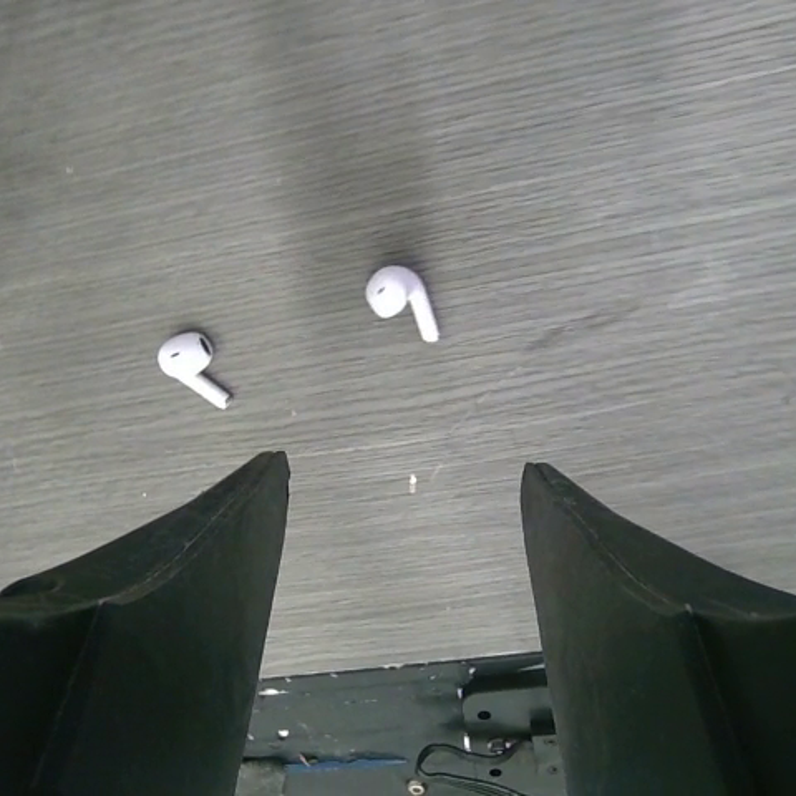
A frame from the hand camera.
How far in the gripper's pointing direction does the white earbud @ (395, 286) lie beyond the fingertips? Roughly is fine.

8 cm

